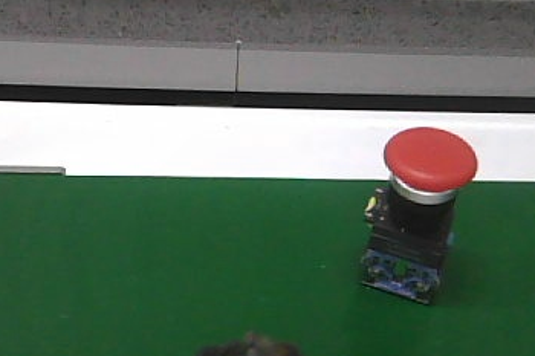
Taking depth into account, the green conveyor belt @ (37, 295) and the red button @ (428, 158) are 18.5 centimeters apart.
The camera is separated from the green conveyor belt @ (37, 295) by 34.5 centimeters.
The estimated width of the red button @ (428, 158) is 3.8 centimeters.
